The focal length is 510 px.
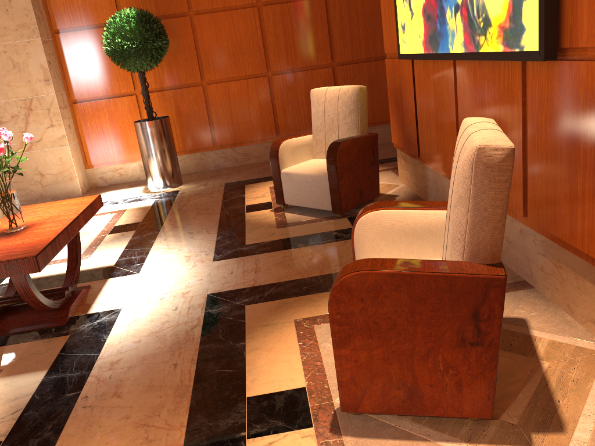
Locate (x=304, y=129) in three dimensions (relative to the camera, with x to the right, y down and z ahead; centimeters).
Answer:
(8, -92, 649)

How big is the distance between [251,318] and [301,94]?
4170 millimetres

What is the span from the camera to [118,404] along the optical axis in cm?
214

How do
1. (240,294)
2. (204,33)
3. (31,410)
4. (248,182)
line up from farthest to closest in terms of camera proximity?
(204,33)
(248,182)
(240,294)
(31,410)

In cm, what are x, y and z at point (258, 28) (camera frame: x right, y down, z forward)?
(-46, -207, 611)

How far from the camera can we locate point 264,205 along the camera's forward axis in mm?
4678

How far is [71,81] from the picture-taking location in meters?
6.06

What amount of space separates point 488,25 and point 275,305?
1768 mm

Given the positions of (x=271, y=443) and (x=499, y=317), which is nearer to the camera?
(x=499, y=317)

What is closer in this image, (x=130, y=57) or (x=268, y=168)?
(x=130, y=57)

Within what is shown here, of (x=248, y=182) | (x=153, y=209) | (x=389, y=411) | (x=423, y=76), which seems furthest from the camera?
(x=248, y=182)

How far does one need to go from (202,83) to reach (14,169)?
3609 mm

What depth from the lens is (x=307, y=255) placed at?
3.41 m

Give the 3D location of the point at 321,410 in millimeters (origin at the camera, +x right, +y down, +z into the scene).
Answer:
(91, 782, 1936)

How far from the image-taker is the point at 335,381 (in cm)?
209

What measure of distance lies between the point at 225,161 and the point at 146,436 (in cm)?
483

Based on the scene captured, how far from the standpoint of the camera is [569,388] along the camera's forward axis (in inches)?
73.7

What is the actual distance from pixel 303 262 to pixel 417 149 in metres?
1.41

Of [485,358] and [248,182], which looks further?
[248,182]

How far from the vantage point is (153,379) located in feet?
7.47

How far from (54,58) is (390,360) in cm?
565

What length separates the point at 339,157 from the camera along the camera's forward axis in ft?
12.8

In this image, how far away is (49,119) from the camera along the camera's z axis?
5.84m
